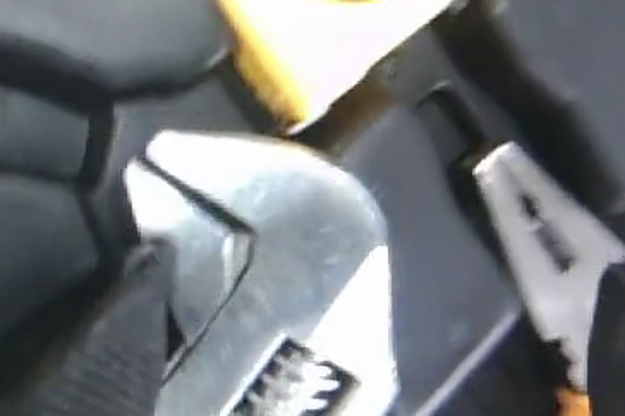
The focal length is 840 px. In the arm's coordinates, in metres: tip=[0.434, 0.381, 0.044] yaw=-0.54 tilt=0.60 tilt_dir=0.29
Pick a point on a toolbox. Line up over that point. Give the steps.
Toolbox: at (14, 28)
Going straight down, the gripper lands at: (307, 316)
Offset right in the picture ≈ -0.046 m
Offset up in the picture ≈ 0.044 m
Picture right, in the arm's axes = (cos(yaw), sin(yaw)) = (cos(-0.54), sin(-0.54)) = (0.858, -0.514)
Picture up, in the arm's axes = (-sin(yaw), cos(yaw)) = (0.514, 0.858)
Move = offset right · picture right + offset up · picture up = -0.046 · (0.858, -0.514) + 0.044 · (0.514, 0.858) = (-0.017, 0.061) m
Goal = tip + move = (0.434, 0.381) + (-0.017, 0.061) = (0.417, 0.442) m
Length of the move = √((-0.017)² + 0.061²) = 0.063 m
Already lined up (within 0.02 m)? 0.063 ≥ 0.02, so no
